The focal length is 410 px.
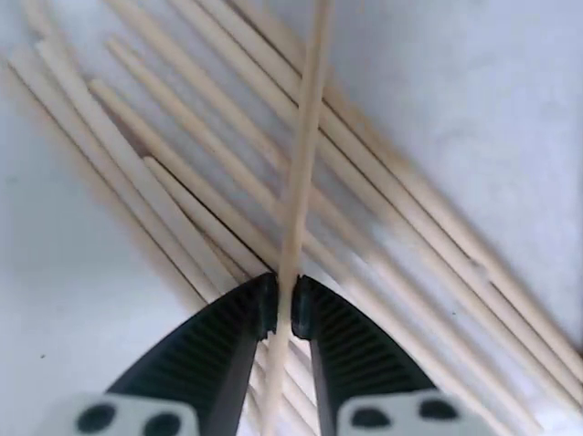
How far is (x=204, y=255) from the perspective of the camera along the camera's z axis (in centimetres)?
12.7

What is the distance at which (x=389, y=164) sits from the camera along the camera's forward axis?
12.0 centimetres

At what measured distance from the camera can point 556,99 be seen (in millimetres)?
116

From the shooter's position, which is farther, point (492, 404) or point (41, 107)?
point (492, 404)

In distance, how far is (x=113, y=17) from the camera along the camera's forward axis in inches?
4.27

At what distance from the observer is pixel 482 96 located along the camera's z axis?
0.379ft

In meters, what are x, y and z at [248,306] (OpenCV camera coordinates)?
(-0.012, 0.024, 0.110)

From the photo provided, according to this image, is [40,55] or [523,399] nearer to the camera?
[40,55]

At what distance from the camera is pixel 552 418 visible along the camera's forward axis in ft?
0.487

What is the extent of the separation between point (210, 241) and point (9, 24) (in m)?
0.078

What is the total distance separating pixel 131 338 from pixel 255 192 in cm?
6.5

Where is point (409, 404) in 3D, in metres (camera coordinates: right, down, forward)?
(0.022, 0.034, 0.075)

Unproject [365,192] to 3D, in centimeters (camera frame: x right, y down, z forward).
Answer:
(2.2, -0.8, 12.3)

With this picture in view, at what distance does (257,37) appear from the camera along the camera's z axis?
4.35 inches

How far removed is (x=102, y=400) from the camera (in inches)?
2.95

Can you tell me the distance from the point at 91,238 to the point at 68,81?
4.5 centimetres

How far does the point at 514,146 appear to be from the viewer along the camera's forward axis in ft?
0.394

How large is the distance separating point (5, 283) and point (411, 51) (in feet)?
0.455

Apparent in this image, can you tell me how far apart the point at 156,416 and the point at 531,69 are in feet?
0.409

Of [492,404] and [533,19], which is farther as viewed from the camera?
[492,404]

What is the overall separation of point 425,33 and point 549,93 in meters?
0.040
